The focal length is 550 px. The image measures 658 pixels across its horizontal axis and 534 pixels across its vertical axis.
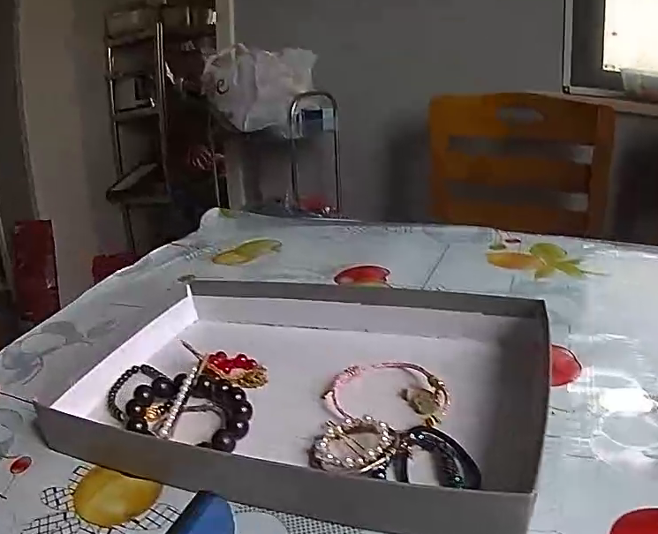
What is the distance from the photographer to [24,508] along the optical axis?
10.12 inches

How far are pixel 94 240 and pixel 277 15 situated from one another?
1559 millimetres

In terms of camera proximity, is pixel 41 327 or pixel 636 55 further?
pixel 636 55

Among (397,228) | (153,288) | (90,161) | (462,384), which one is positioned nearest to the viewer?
(462,384)

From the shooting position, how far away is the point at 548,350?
289 mm

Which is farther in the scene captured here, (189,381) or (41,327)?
(41,327)

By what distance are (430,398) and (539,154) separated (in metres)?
1.039

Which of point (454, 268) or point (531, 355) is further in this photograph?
point (454, 268)

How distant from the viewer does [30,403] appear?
36.3 centimetres

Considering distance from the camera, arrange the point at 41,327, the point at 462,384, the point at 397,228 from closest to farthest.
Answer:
the point at 462,384
the point at 41,327
the point at 397,228

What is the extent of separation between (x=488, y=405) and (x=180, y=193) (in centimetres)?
244.8

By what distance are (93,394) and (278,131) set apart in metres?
1.001

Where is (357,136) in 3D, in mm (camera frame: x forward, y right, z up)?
(1444, 67, 353)

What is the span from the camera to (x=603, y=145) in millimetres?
1055

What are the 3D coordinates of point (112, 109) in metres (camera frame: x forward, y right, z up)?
(2.474, -1.091, 0.794)

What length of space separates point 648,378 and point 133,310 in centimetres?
44.9

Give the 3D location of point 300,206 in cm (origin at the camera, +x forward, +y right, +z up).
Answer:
(137.8, -7.4, 15.2)

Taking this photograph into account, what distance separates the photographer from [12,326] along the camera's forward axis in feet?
8.003

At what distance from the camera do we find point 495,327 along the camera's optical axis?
0.367 metres

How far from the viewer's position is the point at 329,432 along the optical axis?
0.287m

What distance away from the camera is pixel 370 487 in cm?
21.2

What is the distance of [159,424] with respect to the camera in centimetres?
31.5

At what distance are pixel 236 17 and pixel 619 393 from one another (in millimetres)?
1514
